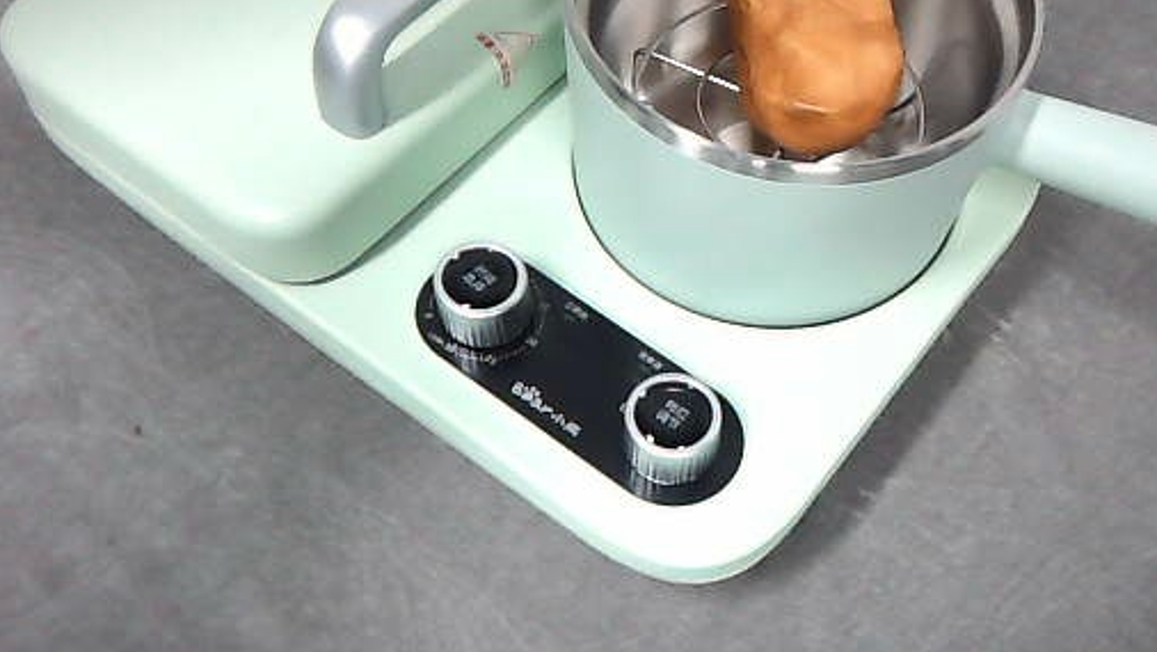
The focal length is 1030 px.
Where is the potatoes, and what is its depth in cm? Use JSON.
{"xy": [815, 30], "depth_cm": 33.5}
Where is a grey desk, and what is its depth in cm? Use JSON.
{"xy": [184, 586], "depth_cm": 38.8}
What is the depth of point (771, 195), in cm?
31.5
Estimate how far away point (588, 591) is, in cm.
39.4
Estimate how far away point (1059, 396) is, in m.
0.440
